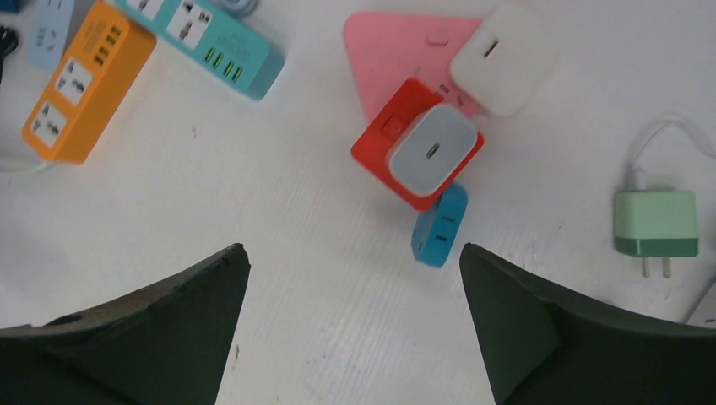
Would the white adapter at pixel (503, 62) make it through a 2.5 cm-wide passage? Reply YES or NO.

NO

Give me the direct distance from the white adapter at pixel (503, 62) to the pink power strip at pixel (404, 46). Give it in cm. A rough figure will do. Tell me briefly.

Approximately 7 cm.

